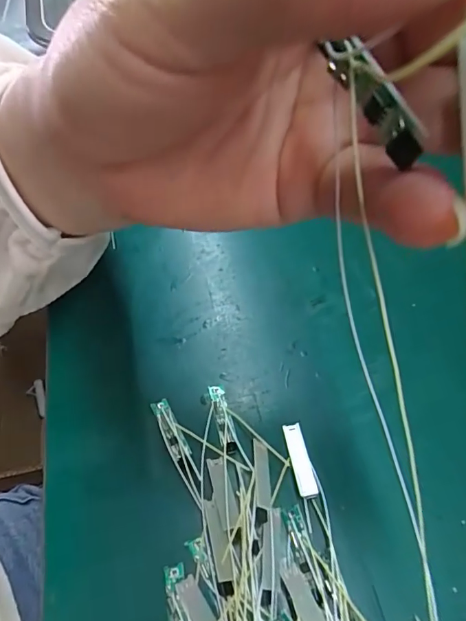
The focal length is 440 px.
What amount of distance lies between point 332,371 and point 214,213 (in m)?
0.139

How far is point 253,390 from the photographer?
0.232 meters

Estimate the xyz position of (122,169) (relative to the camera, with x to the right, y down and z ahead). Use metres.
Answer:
(-0.029, -0.038, 0.117)

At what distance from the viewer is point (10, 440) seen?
2.984ft

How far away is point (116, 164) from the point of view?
115 millimetres

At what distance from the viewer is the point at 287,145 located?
4.49 inches

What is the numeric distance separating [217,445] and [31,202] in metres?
0.135

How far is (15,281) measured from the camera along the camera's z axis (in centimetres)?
19.6

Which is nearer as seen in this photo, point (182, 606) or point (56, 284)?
point (182, 606)

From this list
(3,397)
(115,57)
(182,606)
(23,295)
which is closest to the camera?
(115,57)

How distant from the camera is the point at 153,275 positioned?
27.5 cm

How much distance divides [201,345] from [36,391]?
794mm

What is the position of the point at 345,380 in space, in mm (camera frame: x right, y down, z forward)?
(59, 37, 233)

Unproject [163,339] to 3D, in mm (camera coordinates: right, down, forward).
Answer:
(-39, 17, 250)

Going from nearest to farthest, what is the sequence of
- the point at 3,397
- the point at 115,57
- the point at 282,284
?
1. the point at 115,57
2. the point at 282,284
3. the point at 3,397

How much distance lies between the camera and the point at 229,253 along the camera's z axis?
28.6 centimetres

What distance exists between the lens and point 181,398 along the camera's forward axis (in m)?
0.229

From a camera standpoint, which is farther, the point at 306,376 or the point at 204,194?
the point at 306,376

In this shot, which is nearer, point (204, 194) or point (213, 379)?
point (204, 194)

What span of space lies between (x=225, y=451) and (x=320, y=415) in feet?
0.172

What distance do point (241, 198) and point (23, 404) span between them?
934mm

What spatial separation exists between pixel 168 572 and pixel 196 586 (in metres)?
0.013

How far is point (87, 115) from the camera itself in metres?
0.099
